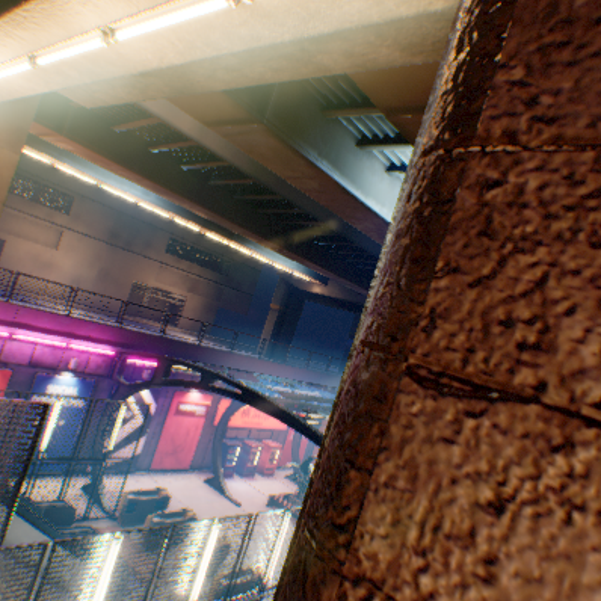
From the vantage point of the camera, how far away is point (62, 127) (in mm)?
18417

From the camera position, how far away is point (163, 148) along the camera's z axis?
20.6m

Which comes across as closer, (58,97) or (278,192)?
(58,97)

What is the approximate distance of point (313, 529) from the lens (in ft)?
3.06

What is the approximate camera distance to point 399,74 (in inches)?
298

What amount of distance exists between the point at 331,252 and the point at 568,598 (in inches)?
1242

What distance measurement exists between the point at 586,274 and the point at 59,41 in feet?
25.9

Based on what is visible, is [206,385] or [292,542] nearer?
[292,542]

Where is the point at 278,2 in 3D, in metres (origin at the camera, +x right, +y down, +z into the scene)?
(-0.20, -2.71, 4.43)

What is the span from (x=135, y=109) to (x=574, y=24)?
1968 cm

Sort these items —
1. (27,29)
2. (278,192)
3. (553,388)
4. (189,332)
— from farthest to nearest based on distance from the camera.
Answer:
(189,332)
(278,192)
(27,29)
(553,388)

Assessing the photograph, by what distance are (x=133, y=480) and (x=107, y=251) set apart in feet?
81.7

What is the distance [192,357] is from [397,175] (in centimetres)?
1572

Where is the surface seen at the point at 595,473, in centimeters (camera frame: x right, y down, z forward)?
(40, 24, 66)

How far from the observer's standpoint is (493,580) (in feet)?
2.30

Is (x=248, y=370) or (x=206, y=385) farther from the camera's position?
(x=248, y=370)

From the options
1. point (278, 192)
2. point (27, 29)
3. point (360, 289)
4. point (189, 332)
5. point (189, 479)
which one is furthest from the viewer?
point (189, 332)

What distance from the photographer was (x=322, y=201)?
16.0 meters

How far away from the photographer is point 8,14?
6379 millimetres

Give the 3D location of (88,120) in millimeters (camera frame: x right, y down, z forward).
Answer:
(-8344, -7087, 19064)

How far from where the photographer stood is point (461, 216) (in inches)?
34.3

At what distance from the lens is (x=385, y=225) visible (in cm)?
1646

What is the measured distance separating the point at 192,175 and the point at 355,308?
21005 millimetres
